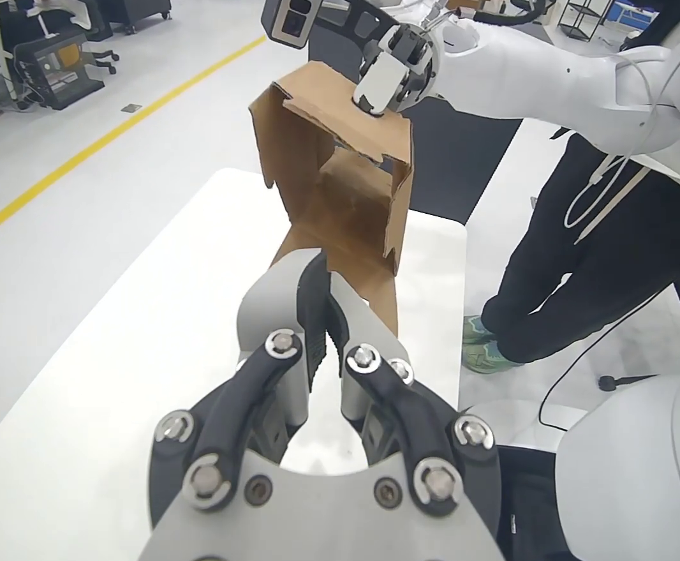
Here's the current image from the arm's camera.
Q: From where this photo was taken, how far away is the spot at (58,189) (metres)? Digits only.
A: 1.561
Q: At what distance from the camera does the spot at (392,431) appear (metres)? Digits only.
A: 0.076
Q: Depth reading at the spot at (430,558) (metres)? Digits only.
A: 0.054
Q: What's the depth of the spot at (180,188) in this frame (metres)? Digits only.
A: 1.661
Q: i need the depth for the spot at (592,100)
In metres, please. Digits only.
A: 0.319
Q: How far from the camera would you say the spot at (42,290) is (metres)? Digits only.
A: 1.196
